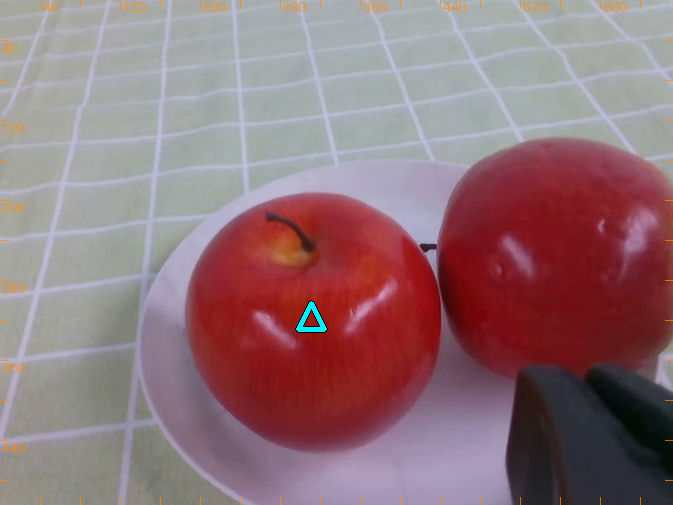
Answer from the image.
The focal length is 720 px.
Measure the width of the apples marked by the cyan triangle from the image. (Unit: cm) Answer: 7.8
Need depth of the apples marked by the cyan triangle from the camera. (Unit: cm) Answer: 19.9
